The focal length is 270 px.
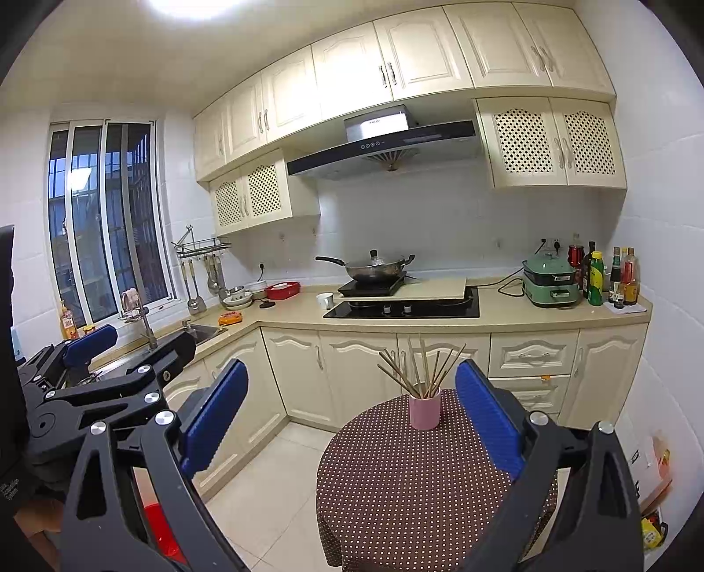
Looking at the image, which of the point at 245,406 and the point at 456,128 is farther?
the point at 245,406

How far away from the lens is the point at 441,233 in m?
1.486

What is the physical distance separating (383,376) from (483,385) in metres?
1.199

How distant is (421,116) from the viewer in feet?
3.767

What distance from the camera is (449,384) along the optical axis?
43.03 inches

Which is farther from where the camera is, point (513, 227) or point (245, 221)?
point (245, 221)

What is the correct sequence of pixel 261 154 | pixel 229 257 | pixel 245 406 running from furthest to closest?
pixel 229 257 > pixel 261 154 > pixel 245 406

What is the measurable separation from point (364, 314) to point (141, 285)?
1.406 m

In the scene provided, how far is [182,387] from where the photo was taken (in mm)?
990

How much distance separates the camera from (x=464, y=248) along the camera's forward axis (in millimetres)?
1449

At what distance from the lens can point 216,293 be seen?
5.953 ft

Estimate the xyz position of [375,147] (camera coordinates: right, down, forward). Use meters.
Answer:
(0.105, -0.581, 1.022)

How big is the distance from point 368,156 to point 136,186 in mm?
1527

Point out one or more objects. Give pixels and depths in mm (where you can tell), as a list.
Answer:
- red bucket (161, 528)
- brown dotted cloth (405, 479): 470 mm
- pink cup (424, 411): 596 mm

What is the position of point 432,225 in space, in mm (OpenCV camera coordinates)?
(471, -357, 1493)

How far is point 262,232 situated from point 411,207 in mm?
1163

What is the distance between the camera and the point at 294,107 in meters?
1.180

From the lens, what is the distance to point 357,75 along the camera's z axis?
100.1cm
